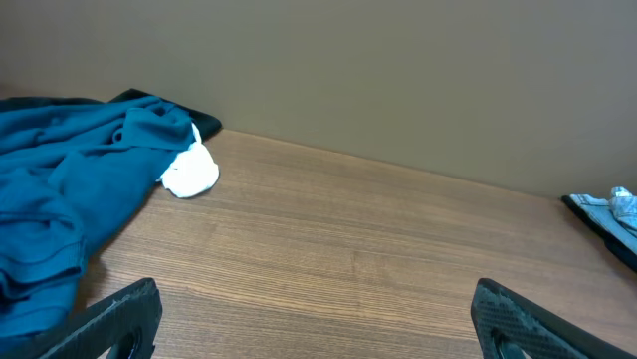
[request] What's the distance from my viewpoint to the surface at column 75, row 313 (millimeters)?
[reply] 247 mm.
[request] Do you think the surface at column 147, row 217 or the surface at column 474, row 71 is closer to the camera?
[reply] The surface at column 147, row 217.
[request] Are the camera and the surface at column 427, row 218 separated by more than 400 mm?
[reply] Yes.
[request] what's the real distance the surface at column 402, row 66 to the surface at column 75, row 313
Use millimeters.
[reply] 532 mm.
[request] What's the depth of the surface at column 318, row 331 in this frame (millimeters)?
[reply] 283 mm.
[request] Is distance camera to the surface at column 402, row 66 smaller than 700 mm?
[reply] Yes.
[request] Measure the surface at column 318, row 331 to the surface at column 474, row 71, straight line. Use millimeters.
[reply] 489 mm.
